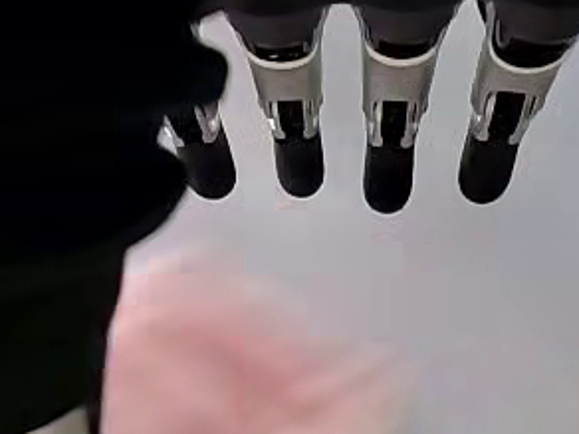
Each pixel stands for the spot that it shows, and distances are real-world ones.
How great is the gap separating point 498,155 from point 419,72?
2.8 centimetres

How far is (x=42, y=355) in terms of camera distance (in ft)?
0.293

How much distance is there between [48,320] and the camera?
87 millimetres

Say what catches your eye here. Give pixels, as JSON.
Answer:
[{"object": "towel", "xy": [244, 433]}]

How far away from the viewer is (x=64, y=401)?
0.311ft

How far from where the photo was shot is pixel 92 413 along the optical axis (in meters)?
0.102

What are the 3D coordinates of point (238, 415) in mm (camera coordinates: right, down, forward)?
(-49, 188, 578)

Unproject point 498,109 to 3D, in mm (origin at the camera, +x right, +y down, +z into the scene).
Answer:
(46, -23, 140)

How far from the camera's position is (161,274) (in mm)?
669

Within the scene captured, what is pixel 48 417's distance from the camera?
94 mm

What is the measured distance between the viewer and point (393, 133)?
6.67 inches

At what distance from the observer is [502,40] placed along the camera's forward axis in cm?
12.0
